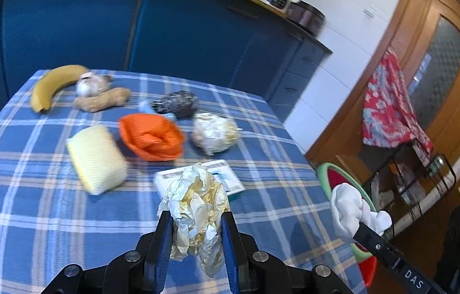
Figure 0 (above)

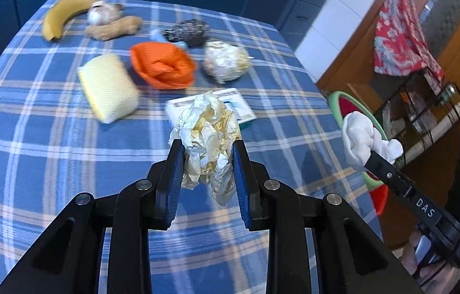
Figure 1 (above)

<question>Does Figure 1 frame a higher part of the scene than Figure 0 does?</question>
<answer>no</answer>
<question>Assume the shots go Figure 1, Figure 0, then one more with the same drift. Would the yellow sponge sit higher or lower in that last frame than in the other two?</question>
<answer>lower</answer>
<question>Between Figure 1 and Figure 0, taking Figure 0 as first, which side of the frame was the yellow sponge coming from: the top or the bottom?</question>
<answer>the bottom</answer>
